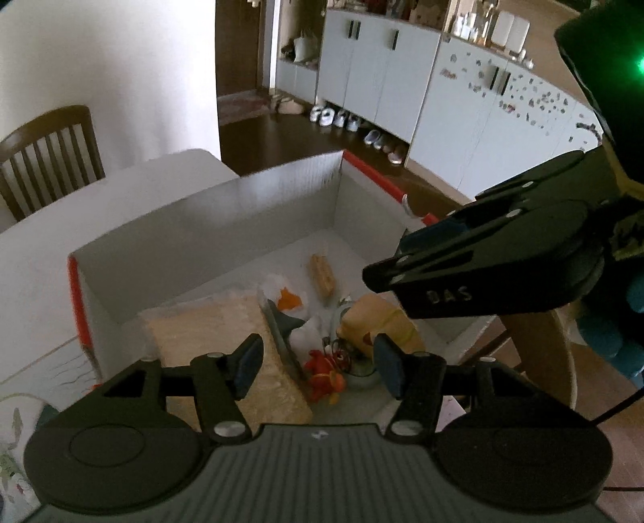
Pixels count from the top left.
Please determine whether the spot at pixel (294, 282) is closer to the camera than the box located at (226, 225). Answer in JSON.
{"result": false}
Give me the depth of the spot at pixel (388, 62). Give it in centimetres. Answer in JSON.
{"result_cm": 155.4}
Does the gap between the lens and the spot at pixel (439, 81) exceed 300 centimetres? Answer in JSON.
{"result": false}
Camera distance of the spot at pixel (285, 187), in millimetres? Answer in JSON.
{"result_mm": 279}
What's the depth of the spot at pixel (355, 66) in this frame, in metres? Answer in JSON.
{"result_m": 1.755}
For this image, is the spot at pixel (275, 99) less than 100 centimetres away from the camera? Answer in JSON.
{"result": false}
